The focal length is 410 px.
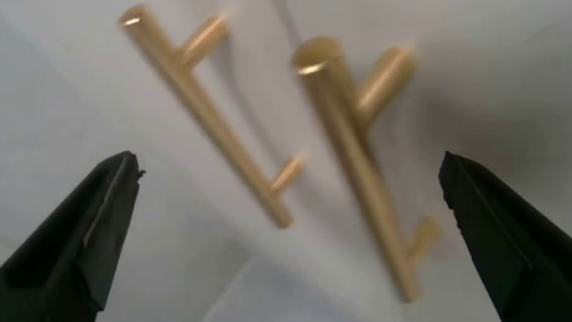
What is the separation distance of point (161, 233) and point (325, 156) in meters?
0.560

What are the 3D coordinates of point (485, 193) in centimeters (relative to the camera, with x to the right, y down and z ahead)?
(5.0, 0.8, 10.4)

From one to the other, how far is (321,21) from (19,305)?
0.392 ft

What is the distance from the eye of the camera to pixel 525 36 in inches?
3.99

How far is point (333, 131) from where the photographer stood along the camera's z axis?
133mm

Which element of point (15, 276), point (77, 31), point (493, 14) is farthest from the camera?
point (77, 31)

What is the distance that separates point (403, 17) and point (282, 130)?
0.400 ft

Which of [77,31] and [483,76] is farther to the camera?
[77,31]

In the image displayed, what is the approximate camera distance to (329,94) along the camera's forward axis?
122 millimetres

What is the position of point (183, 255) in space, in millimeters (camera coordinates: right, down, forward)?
(-200, 185, 772)

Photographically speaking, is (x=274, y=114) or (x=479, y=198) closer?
(x=479, y=198)

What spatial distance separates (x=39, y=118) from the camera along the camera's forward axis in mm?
504

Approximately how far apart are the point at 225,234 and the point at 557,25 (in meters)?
0.784

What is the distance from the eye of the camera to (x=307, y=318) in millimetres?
797

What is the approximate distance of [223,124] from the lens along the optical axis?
20.1 cm

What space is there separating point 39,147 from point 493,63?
0.557 m

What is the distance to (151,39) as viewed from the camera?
0.161 metres

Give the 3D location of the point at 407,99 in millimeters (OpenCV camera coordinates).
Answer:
(43, -21, 145)

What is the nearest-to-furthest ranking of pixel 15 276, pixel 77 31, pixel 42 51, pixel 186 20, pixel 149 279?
pixel 15 276 → pixel 186 20 → pixel 77 31 → pixel 42 51 → pixel 149 279

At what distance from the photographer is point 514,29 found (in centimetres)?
10.2

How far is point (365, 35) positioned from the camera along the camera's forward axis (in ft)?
0.438

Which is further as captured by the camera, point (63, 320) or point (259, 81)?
point (259, 81)

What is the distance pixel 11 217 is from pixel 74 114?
0.163 m
